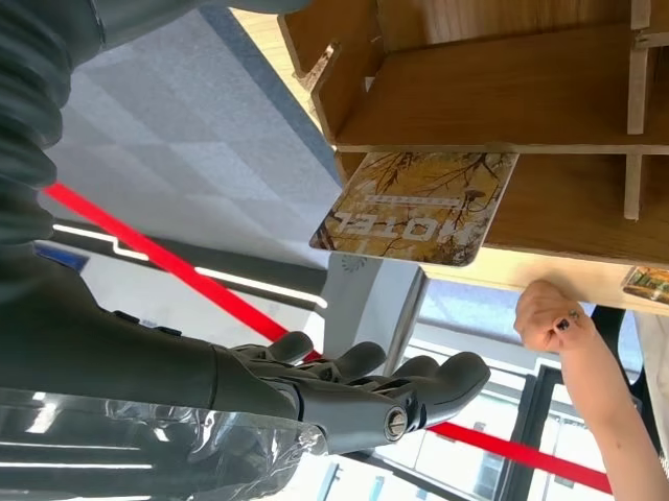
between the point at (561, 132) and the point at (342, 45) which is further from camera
point at (342, 45)

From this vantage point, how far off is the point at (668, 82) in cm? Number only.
11.5

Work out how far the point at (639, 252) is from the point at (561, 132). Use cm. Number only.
4.0

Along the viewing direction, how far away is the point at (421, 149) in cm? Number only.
14.5

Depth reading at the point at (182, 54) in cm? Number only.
173.0

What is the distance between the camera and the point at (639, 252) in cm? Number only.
12.1

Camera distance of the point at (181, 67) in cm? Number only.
181.1

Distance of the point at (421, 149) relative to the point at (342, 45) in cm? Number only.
5.3

